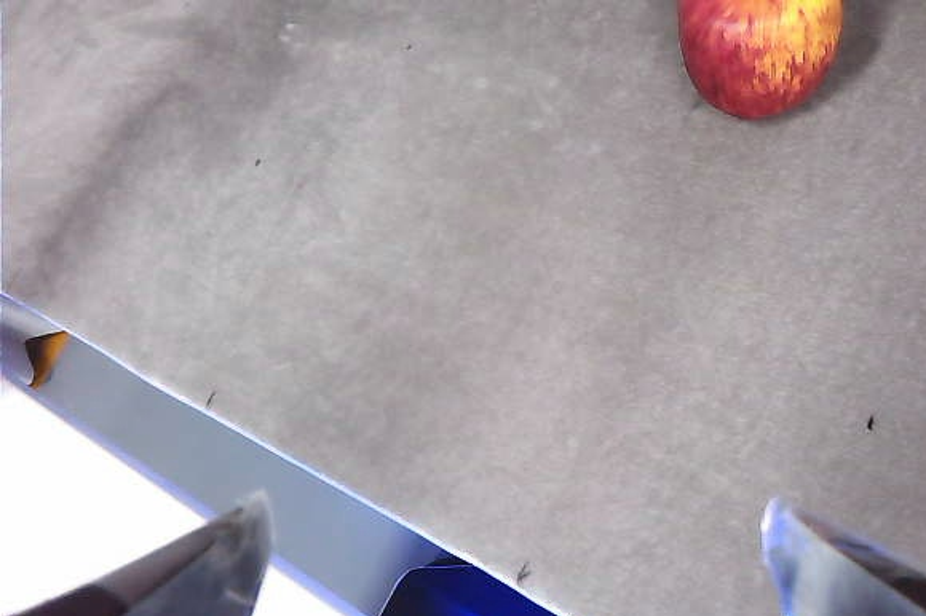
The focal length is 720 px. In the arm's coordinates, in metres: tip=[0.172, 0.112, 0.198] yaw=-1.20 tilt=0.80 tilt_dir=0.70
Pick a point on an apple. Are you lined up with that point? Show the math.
Apple: pixel (762, 53)
Spot straight below the gripper: (661, 603)
Error right in the image ≈ 0.065 m
Error up in the image ≈ 0.219 m
Image right, in the arm's axes = (cos(yaw), sin(yaw)) = (cos(-1.20), sin(-1.20)) = (0.362, -0.932)
Image up, in the arm's axes = (-sin(yaw), cos(yaw)) = (0.932, 0.362)
Move = error right * image right + error up * image up = 0.065 * (0.362, -0.932) + 0.219 * (0.932, 0.362) = (0.228, 0.019) m
Goal = tip + move = (0.172, 0.112) + (0.228, 0.019) = (0.400, 0.131) m
Distance to move = sqrt(0.228^2 + 0.019^2) = 0.229 m
Lined up (within 0.02 m)? 0.229 >= 0.02, so no
